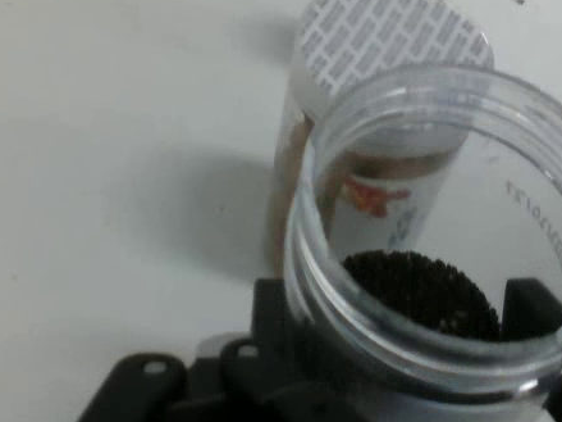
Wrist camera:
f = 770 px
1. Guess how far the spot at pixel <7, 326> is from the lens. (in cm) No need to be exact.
31
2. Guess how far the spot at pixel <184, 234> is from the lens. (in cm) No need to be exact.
34
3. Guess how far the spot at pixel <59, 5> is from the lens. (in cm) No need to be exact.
41
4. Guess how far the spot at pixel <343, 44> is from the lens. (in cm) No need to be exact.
25
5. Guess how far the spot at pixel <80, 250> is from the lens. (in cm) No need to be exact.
33
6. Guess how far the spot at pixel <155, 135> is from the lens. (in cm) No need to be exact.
37
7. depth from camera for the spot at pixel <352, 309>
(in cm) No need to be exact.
14
